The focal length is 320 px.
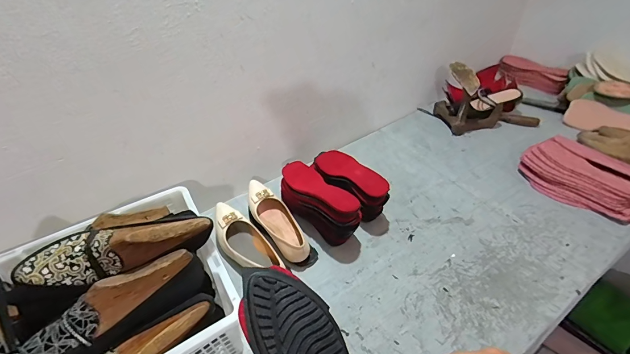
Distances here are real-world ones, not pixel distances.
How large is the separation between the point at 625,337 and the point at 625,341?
1.3 cm

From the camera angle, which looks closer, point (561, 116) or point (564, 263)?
point (564, 263)

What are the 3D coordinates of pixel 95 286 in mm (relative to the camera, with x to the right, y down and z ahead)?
(-298, 149, 440)

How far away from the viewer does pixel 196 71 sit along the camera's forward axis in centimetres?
66.6

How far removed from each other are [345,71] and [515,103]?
65.6cm

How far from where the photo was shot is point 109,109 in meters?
0.624

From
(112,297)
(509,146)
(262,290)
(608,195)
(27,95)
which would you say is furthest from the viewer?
(509,146)

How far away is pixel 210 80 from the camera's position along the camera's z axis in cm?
69.1

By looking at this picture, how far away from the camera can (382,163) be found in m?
0.971

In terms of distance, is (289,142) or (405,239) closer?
(405,239)

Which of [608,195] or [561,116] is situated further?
[561,116]

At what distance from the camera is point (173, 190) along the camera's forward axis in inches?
27.43

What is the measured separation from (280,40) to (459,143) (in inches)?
25.10

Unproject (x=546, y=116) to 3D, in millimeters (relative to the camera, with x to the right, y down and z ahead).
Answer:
(780, -201, 1082)

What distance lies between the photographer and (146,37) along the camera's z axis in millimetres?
593

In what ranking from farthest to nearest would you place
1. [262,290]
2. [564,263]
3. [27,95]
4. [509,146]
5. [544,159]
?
1. [509,146]
2. [544,159]
3. [564,263]
4. [27,95]
5. [262,290]

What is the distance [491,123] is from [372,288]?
0.746 m

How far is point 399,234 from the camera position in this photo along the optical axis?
2.510 ft

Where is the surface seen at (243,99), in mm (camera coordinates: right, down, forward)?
(-167, -180, 768)

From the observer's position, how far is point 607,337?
1.252 metres

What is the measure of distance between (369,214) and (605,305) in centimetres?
121.3

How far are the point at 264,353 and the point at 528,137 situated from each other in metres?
1.101

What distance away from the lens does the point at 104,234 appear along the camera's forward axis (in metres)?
0.461
